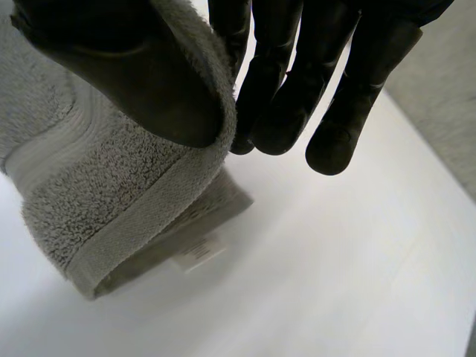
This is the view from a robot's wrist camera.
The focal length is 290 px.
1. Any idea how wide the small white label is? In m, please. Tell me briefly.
Around 0.02m across.
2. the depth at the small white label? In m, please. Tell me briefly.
Roughly 0.25m.
